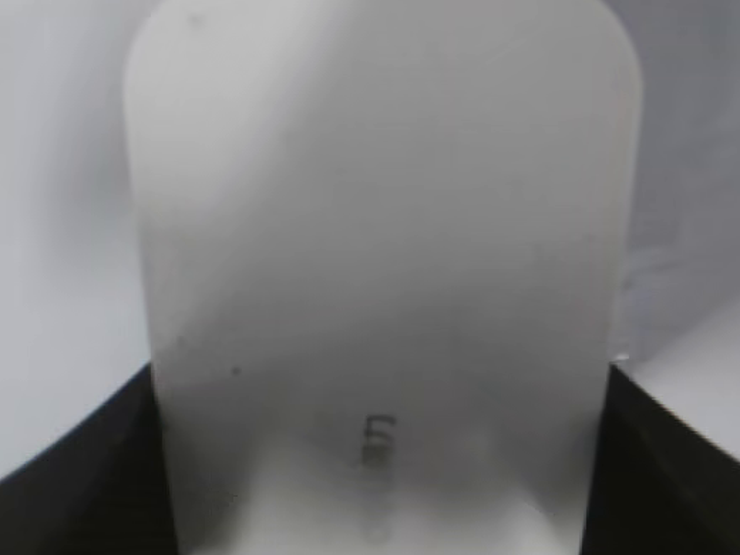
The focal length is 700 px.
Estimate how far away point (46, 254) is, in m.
0.15
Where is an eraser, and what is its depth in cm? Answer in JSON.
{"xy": [383, 252], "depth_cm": 8.6}
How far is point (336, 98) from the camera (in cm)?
8.1
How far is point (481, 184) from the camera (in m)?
0.08
